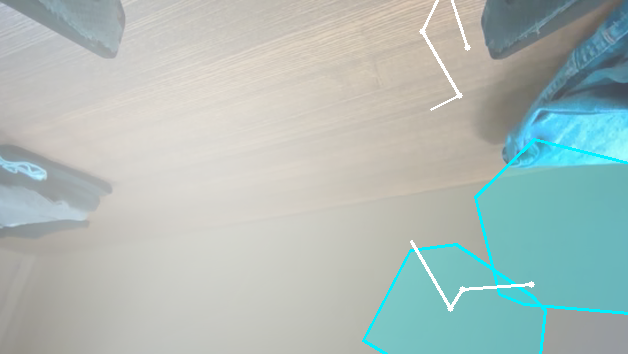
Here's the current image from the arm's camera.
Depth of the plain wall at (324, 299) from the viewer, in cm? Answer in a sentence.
Along the camera's viewing axis, the plain wall at (324, 299) is 59.8 cm out.
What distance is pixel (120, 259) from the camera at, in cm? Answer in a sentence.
Pixel (120, 259) lies at roughly 80.1 cm from the camera.
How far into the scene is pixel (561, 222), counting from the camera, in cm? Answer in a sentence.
Pixel (561, 222) appears at a camera distance of 52.6 cm.
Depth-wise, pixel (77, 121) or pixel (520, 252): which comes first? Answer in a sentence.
When pixel (77, 121) and pixel (520, 252) are compared by distance to the camera, the closer is pixel (77, 121).
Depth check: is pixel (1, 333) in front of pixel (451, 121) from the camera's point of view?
no
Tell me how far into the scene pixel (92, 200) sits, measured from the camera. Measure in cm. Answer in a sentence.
The image puts pixel (92, 200) at a depth of 58.7 cm.
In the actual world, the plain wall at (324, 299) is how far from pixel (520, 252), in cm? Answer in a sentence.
Pixel (520, 252) lies at a distance from the plain wall at (324, 299) of about 29.4 cm.
